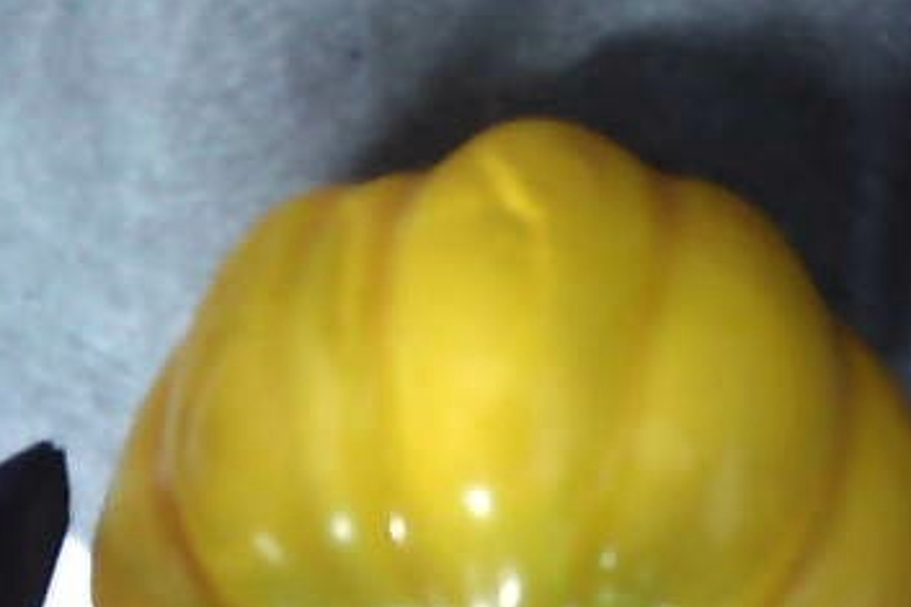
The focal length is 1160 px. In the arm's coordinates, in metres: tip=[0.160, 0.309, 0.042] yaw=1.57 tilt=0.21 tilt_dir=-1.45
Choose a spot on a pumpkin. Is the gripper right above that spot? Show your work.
Pumpkin: at (527, 458)
Where the gripper would land: (505, 477)
Gap right in the picture ≈ 0.007 m
Gap up in the picture ≈ 0.025 m
Picture right, in the arm's axes = (cos(yaw), sin(yaw)) = (cos(1.57), sin(1.57)) = (0.001, 1.000)
Picture up, in the arm's axes = (-sin(yaw), cos(yaw)) = (-1.000, 0.001)
Move = gap right * picture right + gap up * picture up = 0.007 * (0.001, 1.000) + 0.025 * (-1.000, 0.001) = (-0.025, 0.007) m
Goal = tip + move = (0.160, 0.309) + (-0.025, 0.007) = (0.135, 0.316) m
Length of the move = sqrt((-0.025)^2 + 0.007^2) = 0.026 m
Lined up (within 0.02 m)? 0.026 >= 0.02, so no
